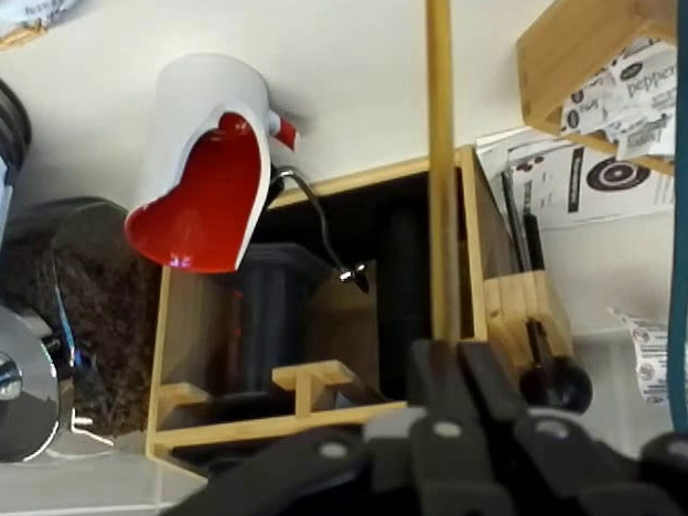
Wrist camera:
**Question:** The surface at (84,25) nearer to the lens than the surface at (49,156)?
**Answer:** Yes.

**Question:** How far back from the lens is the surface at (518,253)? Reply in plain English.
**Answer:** About 21.7 inches.

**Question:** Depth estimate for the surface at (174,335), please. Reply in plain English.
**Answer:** The camera is 24.4 inches from the surface at (174,335).

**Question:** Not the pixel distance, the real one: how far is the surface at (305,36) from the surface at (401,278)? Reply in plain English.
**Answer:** roughly 7.6 inches

